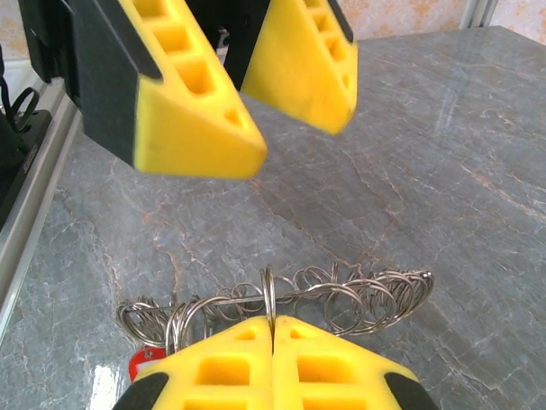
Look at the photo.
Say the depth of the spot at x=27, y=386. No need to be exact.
It's 20 centimetres away.
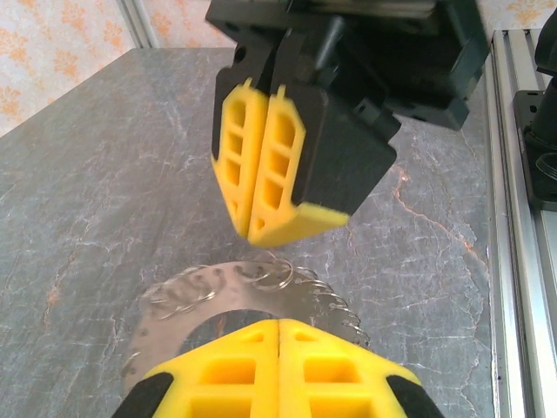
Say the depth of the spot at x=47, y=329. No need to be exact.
It's 29 centimetres away.
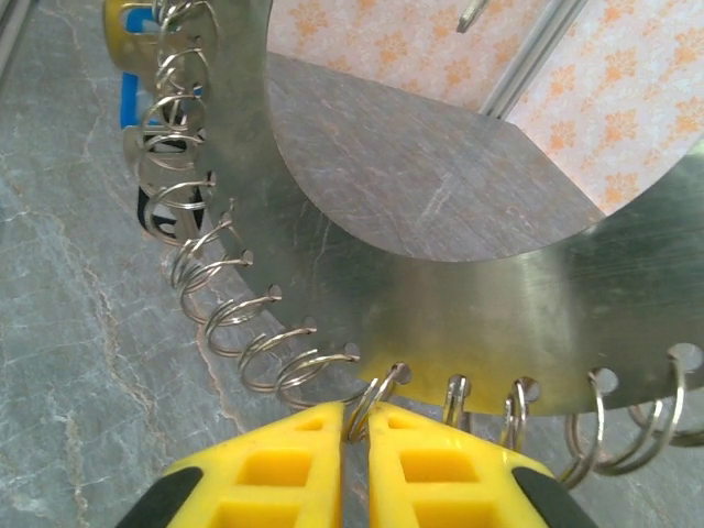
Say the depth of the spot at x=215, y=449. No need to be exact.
It's 7 centimetres away.
